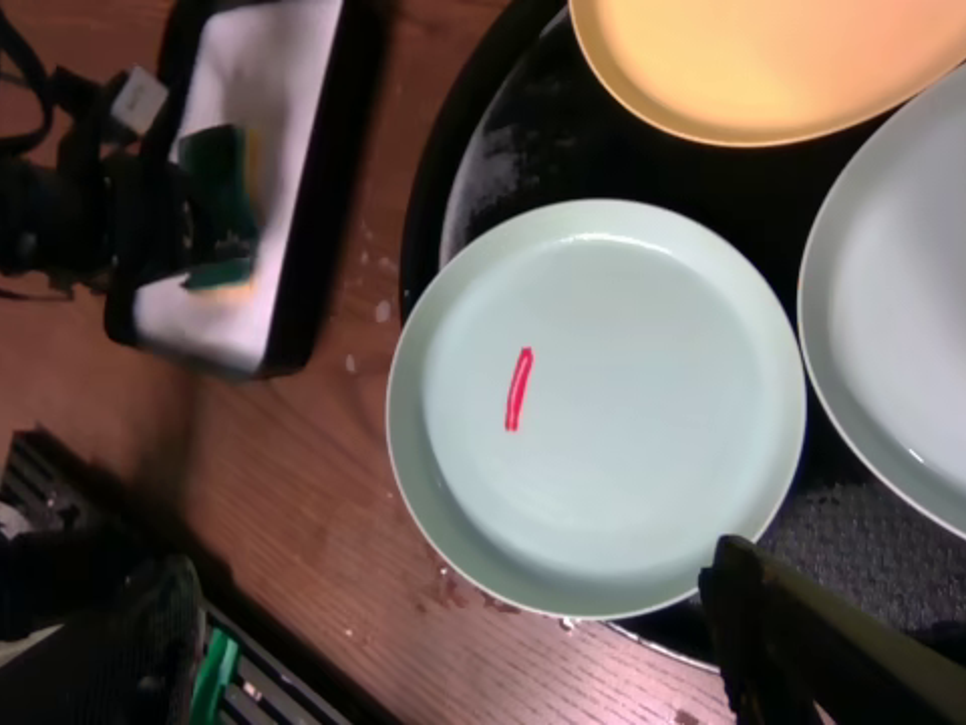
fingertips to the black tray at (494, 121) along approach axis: 31 centimeters
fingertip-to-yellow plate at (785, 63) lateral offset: Right 14 centimeters
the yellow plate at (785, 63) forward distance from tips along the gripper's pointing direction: 23 centimeters
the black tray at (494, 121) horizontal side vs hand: Right
